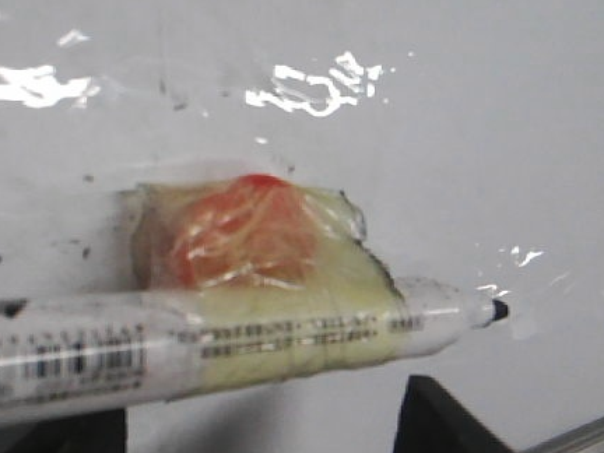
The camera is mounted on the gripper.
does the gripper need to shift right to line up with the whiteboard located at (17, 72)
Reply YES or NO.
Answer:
NO
